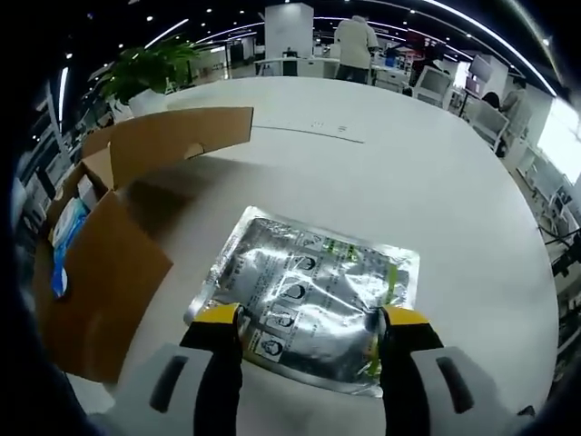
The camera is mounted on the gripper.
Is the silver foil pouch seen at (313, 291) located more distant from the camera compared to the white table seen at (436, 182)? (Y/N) N.
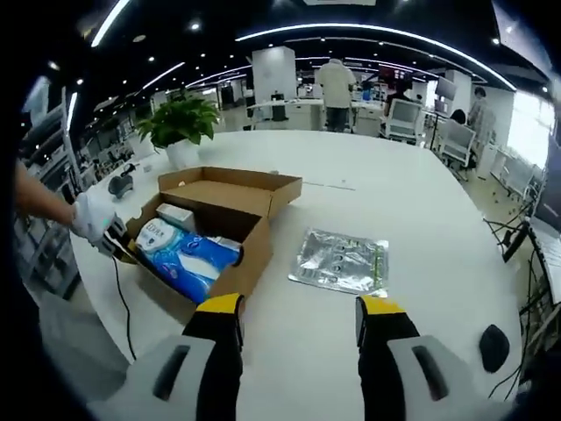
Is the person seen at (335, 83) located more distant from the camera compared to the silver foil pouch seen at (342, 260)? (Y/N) Y.
